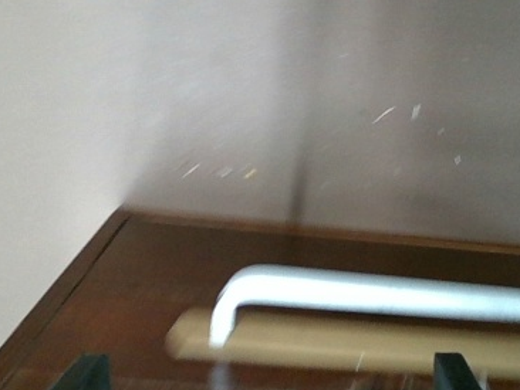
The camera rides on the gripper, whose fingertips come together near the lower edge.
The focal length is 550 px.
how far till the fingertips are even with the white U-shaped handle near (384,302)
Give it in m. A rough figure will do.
Roughly 0.09m.
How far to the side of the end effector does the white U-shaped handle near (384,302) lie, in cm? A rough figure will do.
Should be 5cm to the right.
